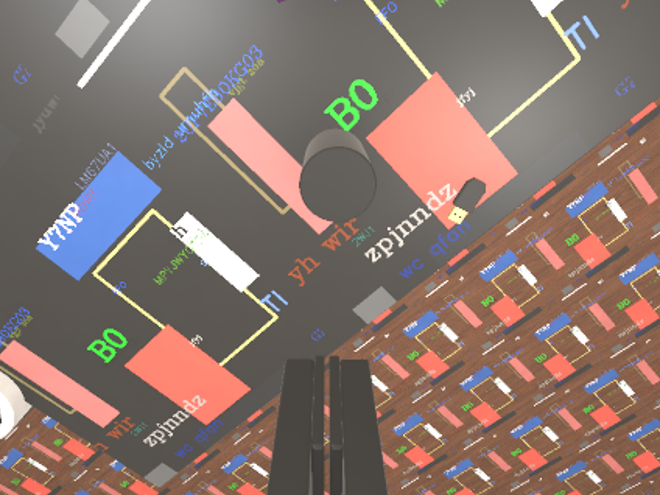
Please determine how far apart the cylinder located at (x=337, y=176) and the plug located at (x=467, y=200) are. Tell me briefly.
About 139 millimeters apart.

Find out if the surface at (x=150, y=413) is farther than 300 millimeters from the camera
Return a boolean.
true

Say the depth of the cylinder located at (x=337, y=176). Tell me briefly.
Its depth is about 260 millimeters.

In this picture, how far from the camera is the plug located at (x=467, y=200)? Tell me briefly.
Around 347 millimeters.

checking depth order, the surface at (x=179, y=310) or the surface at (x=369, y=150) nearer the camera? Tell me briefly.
The surface at (x=369, y=150).

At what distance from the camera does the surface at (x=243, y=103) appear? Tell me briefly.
322 millimeters.

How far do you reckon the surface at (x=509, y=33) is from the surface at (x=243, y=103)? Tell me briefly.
Close to 203 millimeters.

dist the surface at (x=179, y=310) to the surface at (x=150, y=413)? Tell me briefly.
Best guess: 135 millimeters.

